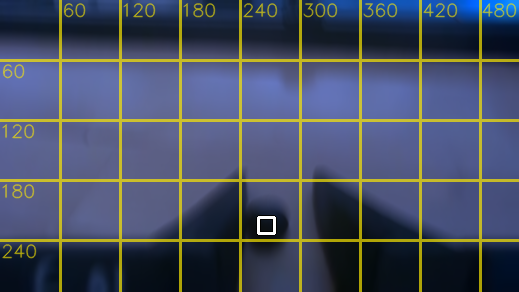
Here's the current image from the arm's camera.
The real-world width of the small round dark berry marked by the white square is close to 0.5 inches.
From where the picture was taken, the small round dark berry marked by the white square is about 3.3 inches away.
